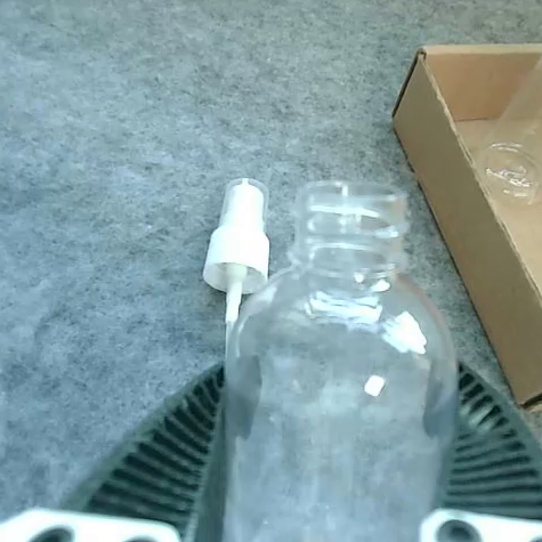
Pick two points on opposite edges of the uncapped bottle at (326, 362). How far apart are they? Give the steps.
Physical span ~ 5.1 cm
Endpoints: (230, 360), (457, 365)
Apparent span = sqrt((457 - 230)**2 + (365 - 360)**2) = 227 px
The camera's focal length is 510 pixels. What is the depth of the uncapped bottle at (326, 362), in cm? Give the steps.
Distance from the camera = focal length * physical span / apparent span = 510 * 5.1 / 227 = 11.5 cm
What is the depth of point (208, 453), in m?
0.100
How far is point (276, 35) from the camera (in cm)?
27.5
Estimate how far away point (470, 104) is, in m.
0.251
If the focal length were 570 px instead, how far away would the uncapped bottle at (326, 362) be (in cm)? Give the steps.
Distance from the camera = focal length * physical span / apparent span = 570 * 5.1 / 227 = 12.8 cm
